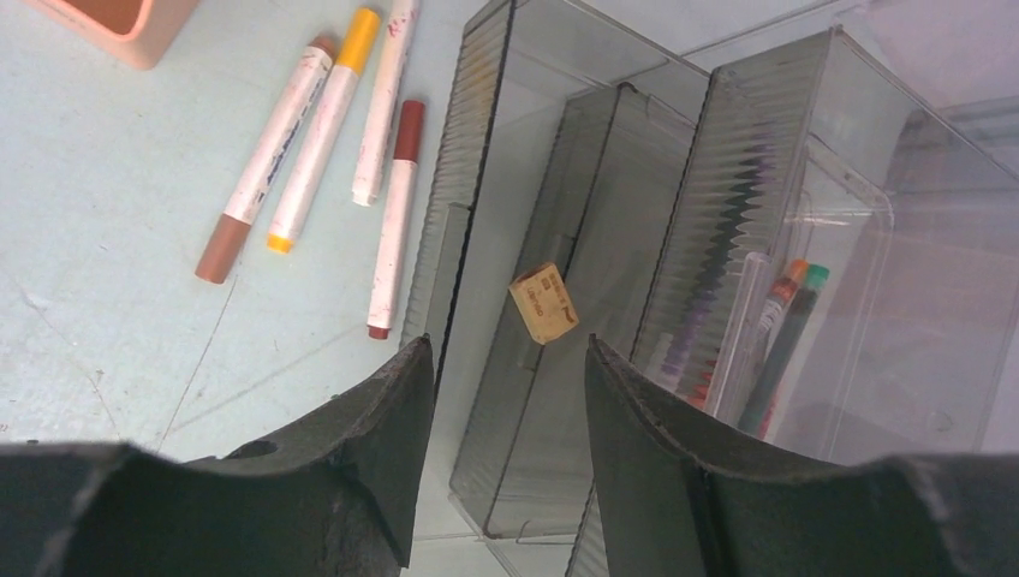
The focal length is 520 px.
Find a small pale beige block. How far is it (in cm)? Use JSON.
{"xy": [540, 293], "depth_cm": 23.8}
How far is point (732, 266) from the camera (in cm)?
18.3
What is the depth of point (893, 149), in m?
0.240
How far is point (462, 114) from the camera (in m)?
0.205
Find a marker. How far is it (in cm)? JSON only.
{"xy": [412, 114], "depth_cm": 26.0}
